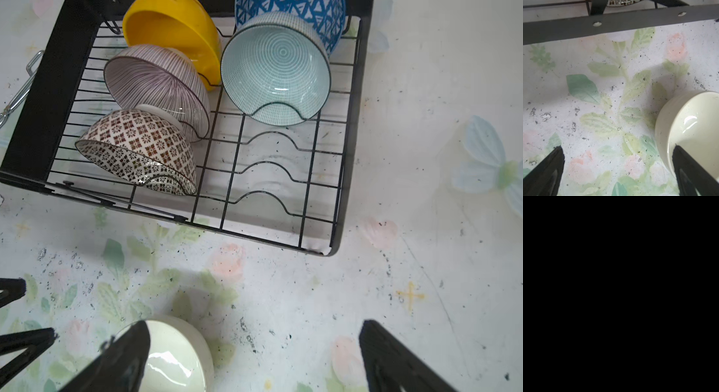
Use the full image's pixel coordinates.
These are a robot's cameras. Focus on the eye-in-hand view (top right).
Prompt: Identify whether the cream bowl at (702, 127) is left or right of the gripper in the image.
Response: right

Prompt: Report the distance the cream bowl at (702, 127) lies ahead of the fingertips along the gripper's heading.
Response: ~84 mm

